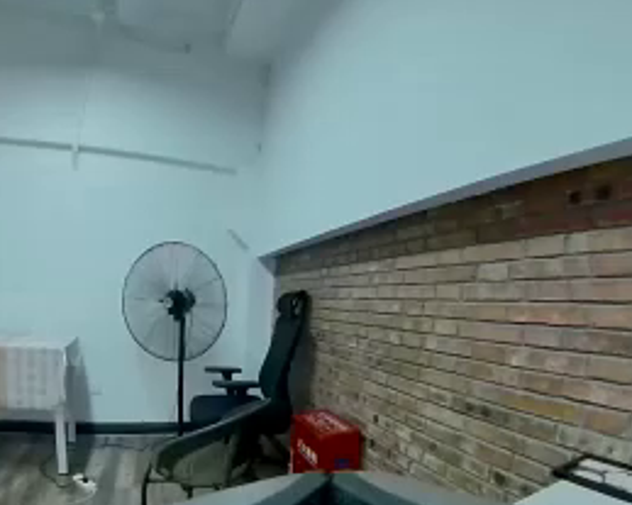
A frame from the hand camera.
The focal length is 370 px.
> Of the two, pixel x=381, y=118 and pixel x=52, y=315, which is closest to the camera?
pixel x=381, y=118
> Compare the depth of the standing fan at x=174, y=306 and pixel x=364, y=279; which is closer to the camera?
pixel x=364, y=279
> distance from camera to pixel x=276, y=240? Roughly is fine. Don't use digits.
two hundred forty-one centimetres
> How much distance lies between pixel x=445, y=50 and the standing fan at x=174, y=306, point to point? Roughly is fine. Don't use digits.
two hundred two centimetres
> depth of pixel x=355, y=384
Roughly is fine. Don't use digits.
one hundred fifty-eight centimetres
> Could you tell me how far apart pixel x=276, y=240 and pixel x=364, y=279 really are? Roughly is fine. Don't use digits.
ninety-two centimetres
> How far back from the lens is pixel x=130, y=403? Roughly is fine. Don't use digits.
two hundred thirty-seven centimetres
